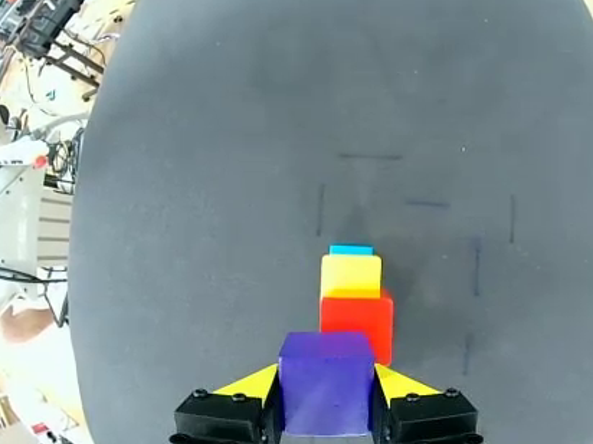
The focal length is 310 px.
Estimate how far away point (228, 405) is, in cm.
7.3
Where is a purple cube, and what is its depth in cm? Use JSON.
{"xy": [326, 368], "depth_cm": 9.3}
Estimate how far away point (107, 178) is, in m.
0.271
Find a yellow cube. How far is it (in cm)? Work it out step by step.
Location: (349, 275)
Endpoints: (322, 275), (381, 277)
Apparent span = sqrt((381 - 322)^2 + (277 - 275)^2) = 59 px
True span: about 2.9 cm
Distance = focal length * true span / apparent span = 310 * 2.9 / 59 = 15.2 cm
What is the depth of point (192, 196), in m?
0.256
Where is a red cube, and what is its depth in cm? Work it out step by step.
Location: (364, 315)
Endpoints: (320, 326), (392, 326)
Apparent span = 392 - 320 = 72 px
True span: about 3.0 cm
Distance = focal length * true span / apparent span = 310 * 3.0 / 72 = 12.9 cm
